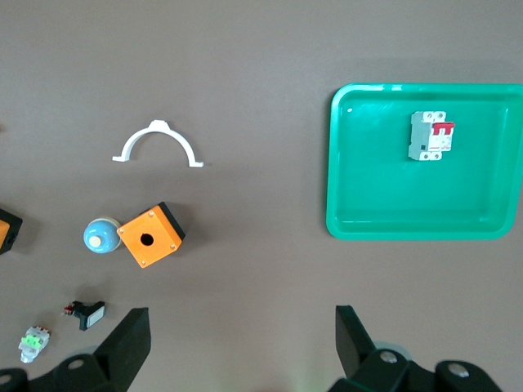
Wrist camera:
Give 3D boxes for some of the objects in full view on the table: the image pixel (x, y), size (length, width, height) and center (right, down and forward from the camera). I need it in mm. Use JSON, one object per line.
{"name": "orange black box", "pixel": [154, 234], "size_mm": [81, 79, 63], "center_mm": [-183, 62, 546]}
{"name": "white plastic arch", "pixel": [155, 126], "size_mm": [147, 71, 19], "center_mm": [-174, -90, 534]}
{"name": "black limit switch", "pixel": [88, 314], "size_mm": [69, 30, 49], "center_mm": [-333, 221, 588]}

